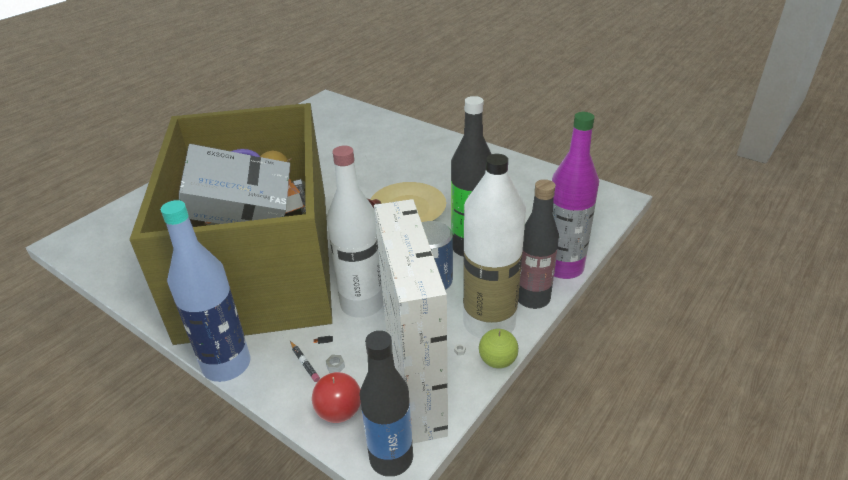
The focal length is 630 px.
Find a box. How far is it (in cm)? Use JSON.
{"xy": [233, 186], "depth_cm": 95.5}
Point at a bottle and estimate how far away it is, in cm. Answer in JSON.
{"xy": [492, 250], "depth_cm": 89.7}
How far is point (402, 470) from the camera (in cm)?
82.9
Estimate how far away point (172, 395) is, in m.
1.77
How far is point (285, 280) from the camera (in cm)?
97.7
